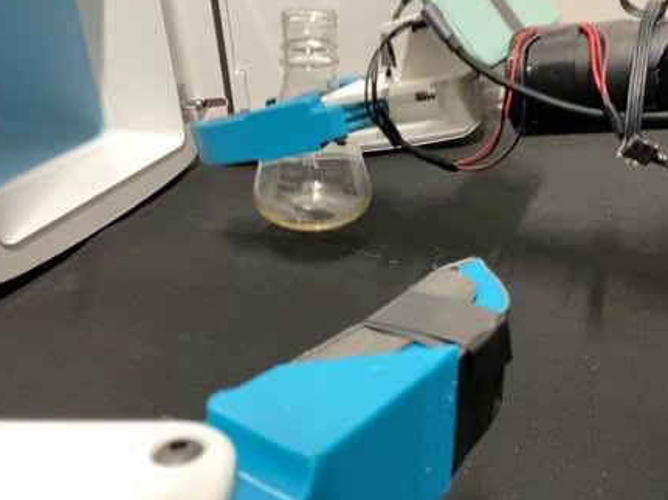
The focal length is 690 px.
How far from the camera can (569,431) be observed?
1.031ft

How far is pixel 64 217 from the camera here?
1.657 feet

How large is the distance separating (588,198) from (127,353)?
34.9cm

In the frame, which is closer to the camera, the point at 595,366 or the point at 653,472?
the point at 653,472

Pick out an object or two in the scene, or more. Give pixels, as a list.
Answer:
- flask (312, 167)

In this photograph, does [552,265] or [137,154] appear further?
[137,154]

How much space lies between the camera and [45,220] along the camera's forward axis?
0.50 metres

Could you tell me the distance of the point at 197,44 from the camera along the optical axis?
23.76 inches

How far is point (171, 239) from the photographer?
1.700 ft

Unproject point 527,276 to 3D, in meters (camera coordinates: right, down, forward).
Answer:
(0.122, 0.017, 0.433)

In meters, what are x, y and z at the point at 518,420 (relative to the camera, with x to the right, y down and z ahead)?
(0.086, 0.079, 0.323)

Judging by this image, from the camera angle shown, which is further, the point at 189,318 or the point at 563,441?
the point at 189,318

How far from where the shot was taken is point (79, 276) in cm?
47.9

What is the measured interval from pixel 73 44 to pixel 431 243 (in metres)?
0.38

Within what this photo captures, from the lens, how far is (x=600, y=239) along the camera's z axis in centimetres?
46.7

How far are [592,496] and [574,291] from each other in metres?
0.15

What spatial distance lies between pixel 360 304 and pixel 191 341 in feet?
0.33

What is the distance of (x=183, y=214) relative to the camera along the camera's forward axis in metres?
0.56
